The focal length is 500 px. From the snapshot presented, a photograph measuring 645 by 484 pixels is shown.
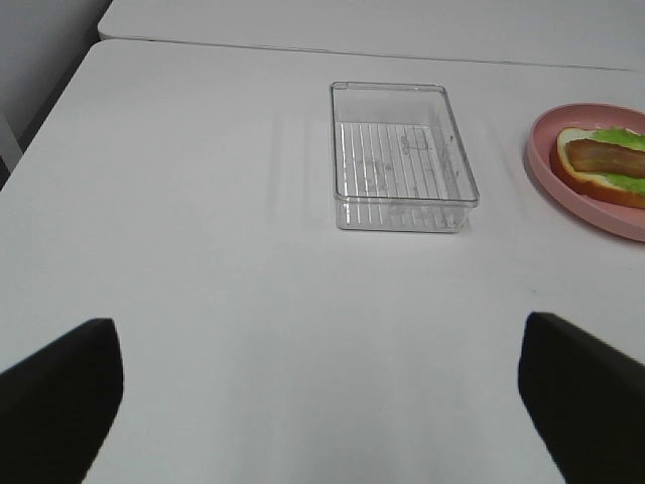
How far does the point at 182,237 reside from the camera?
1.504 ft

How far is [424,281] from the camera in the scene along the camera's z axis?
0.444 meters

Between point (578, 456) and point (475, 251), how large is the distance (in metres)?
0.386

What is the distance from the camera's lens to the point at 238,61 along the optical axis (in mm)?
667

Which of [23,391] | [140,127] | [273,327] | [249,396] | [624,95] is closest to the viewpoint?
[23,391]

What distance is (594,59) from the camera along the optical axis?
0.730 meters

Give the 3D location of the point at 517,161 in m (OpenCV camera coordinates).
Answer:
(0.223, -0.065, 0.567)

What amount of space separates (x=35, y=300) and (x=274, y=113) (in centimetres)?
32.3

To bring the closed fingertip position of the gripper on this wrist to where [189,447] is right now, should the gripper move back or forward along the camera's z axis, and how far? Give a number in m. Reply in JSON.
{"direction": "forward", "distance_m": 0.214}

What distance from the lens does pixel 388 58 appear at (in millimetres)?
698

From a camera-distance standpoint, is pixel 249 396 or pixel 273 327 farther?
pixel 273 327

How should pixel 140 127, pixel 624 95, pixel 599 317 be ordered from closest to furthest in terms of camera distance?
pixel 599 317
pixel 140 127
pixel 624 95

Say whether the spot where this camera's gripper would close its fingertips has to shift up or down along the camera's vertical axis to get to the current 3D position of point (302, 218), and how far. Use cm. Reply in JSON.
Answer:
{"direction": "up", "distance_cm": 3.3}

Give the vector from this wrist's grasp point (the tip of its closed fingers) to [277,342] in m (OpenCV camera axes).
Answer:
(-0.034, 0.065, 0.271)

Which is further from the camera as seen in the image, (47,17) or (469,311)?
(47,17)

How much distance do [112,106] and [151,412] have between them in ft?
1.233

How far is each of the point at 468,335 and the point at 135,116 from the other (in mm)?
428

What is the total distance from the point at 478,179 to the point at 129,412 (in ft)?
1.319

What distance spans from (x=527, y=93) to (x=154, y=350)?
55.7 centimetres

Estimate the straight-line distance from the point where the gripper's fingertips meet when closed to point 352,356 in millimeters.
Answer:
279

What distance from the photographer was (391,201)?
450 millimetres

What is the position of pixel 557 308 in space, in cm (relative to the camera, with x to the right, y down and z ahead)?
(20.6, 7.7, 43.5)

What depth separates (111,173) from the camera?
1.664 feet

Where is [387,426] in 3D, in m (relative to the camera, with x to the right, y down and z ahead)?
(0.047, 0.145, 0.353)

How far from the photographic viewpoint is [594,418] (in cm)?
9.4

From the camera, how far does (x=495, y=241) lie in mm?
483
